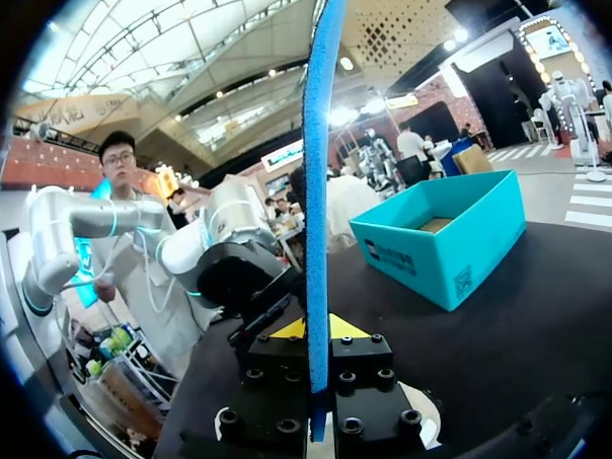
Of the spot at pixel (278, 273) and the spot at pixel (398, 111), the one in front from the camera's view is the spot at pixel (278, 273).
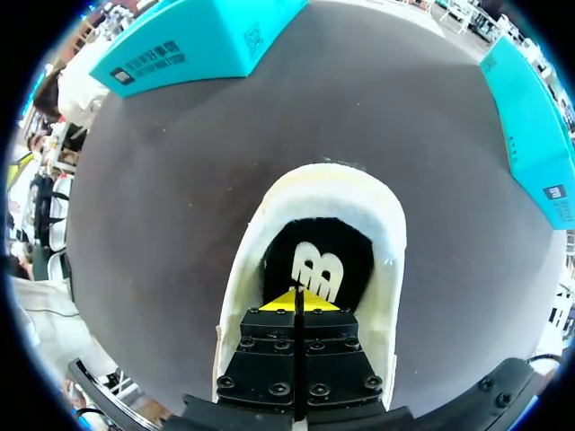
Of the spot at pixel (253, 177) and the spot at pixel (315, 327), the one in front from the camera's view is the spot at pixel (315, 327).
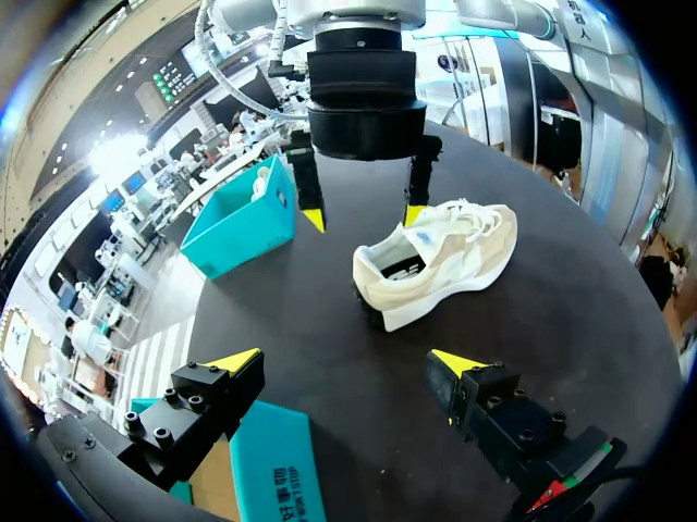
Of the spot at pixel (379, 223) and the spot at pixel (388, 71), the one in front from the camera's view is the spot at pixel (388, 71).
